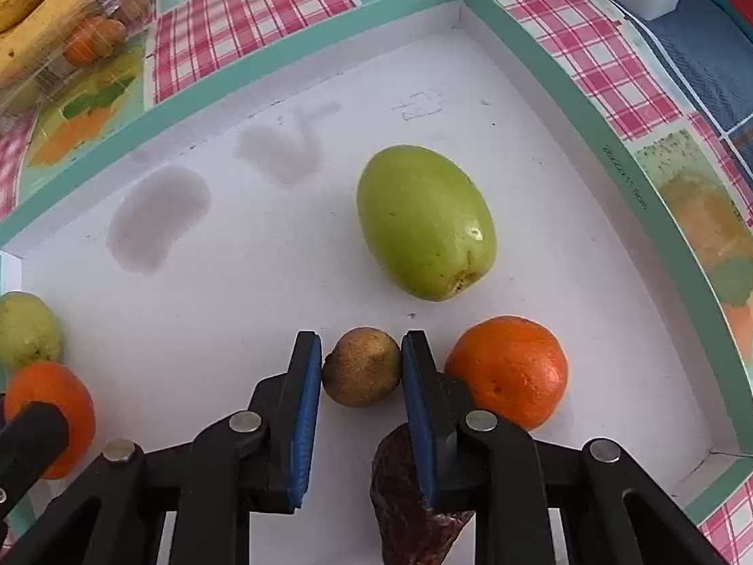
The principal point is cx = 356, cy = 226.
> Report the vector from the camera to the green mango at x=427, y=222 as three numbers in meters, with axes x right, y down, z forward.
0.019, -0.004, 0.112
